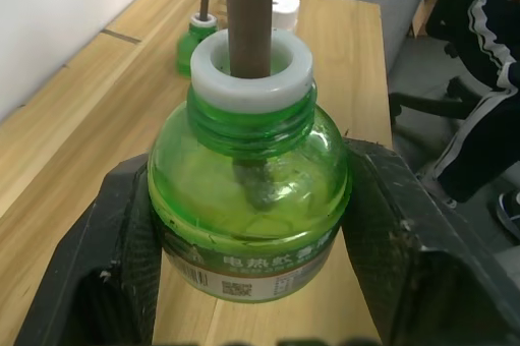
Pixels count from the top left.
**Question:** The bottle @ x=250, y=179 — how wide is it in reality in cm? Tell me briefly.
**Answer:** Looks like 3.9cm.

